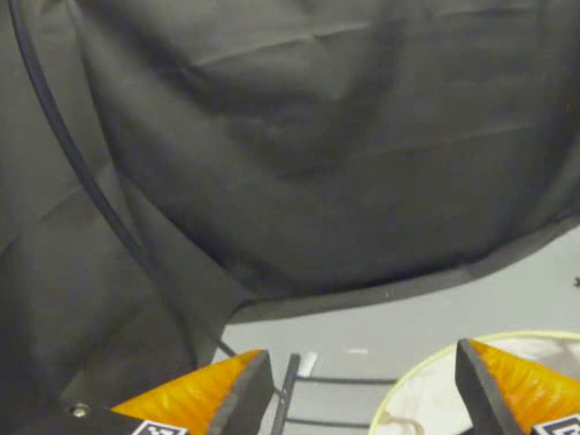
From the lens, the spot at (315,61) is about 74.9 cm away.
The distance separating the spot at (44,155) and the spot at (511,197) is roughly 124.2 cm.
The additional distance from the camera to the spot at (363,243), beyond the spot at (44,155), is 38.2 cm.
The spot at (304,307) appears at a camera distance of 123.5 cm.
